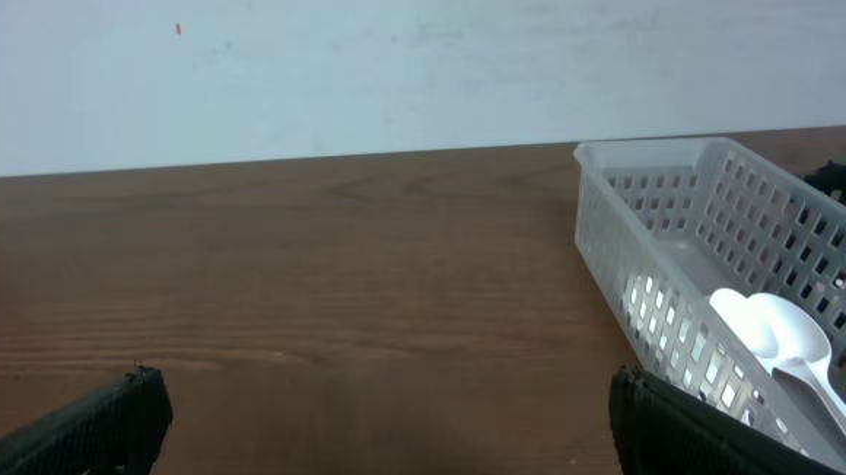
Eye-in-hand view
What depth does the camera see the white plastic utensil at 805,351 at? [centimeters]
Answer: In this image, the depth of the white plastic utensil at 805,351 is roughly 28.1 centimetres.
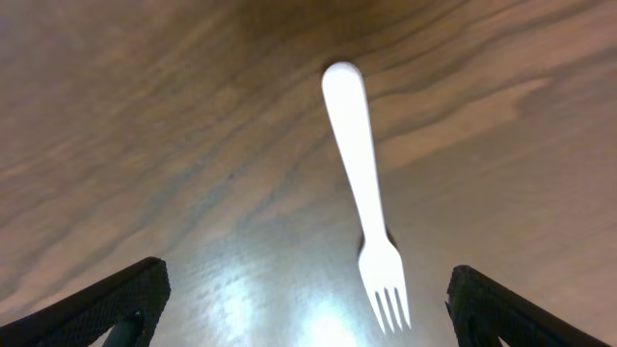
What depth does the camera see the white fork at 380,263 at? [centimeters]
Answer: In this image, the depth of the white fork at 380,263 is roughly 19.5 centimetres.
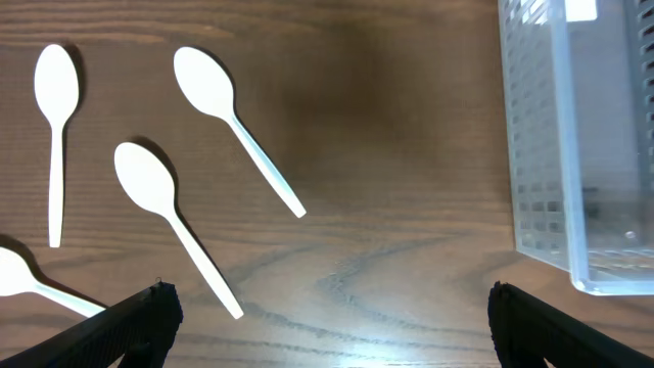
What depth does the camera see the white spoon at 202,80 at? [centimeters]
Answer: In this image, the depth of the white spoon at 202,80 is roughly 28.0 centimetres.
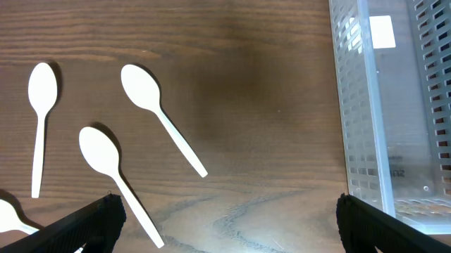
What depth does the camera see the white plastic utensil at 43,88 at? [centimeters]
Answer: In this image, the depth of the white plastic utensil at 43,88 is roughly 29.5 centimetres.
